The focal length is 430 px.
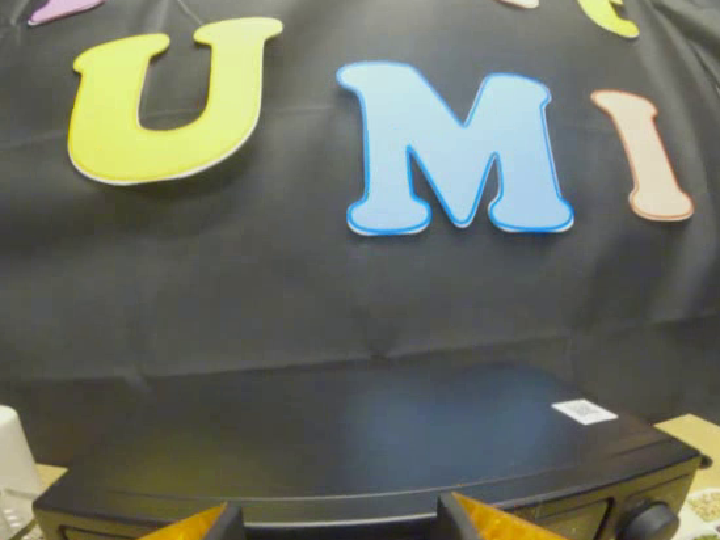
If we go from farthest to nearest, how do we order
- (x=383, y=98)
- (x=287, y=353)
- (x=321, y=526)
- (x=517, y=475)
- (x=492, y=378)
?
(x=383, y=98), (x=287, y=353), (x=492, y=378), (x=517, y=475), (x=321, y=526)

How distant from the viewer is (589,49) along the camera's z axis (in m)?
0.704

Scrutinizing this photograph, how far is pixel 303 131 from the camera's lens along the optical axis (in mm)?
565

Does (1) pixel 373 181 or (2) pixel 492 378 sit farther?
(1) pixel 373 181

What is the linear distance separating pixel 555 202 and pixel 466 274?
0.694 feet

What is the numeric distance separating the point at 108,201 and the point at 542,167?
65.3 cm

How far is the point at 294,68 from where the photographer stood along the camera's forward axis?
22.88 inches

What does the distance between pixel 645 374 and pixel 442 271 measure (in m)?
0.426

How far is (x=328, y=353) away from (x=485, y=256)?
268 mm

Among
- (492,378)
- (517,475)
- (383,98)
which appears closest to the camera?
(517,475)

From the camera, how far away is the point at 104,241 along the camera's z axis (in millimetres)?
497

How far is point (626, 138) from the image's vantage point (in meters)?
0.659

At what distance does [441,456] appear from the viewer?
0.632 ft

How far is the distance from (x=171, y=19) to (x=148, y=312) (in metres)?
0.595

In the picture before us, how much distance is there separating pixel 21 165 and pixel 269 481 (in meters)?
0.646

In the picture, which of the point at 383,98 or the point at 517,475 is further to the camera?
the point at 383,98

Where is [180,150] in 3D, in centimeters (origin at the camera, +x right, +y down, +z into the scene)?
(-24.5, -19.7, 52.7)

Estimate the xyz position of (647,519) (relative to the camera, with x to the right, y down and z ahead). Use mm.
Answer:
(162, 144, 147)

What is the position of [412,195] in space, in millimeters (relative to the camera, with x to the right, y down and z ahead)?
(74, -118, 575)

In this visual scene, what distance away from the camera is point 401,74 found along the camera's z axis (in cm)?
60.8

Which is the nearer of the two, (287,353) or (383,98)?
(287,353)

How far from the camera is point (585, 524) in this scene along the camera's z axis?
0.492ft

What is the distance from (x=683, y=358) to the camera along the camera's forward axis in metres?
0.590
